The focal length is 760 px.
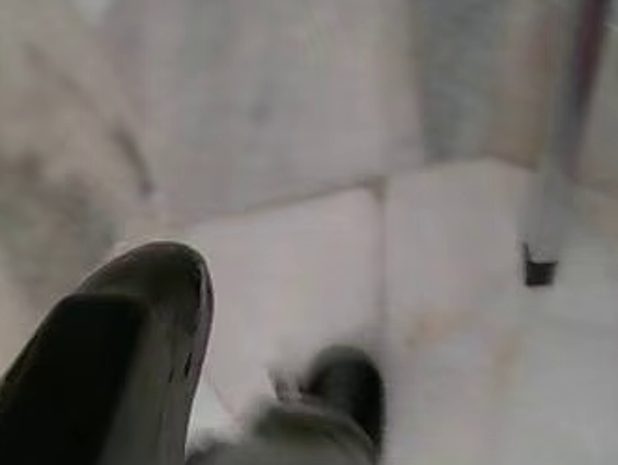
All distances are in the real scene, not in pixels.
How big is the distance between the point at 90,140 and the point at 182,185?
97 millimetres

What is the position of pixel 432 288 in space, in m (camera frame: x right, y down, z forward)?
(0.103, 0.047, 0.633)

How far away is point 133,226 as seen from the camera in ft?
2.202

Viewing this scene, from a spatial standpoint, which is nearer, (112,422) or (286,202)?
(112,422)

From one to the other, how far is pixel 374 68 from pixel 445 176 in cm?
11.2

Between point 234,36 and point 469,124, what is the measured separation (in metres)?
0.220

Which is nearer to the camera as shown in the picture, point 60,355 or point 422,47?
point 60,355

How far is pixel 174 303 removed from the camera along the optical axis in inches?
3.29

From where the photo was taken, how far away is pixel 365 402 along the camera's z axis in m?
0.617

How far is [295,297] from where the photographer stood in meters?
0.648

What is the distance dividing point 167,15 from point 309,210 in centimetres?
22.0

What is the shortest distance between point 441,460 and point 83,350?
23.52 inches

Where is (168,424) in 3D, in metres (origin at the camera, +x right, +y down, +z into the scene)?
(-0.014, 0.019, 0.075)

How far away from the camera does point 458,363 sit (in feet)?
2.053

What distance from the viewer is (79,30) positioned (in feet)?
2.305

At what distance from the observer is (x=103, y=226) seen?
675 mm

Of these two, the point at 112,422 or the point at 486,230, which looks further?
the point at 486,230

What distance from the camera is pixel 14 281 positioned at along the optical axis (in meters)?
0.684

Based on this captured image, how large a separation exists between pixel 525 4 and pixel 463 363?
0.305m

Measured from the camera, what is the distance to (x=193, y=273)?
96 millimetres

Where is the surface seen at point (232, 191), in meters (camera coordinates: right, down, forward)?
(-0.067, -0.036, 0.662)
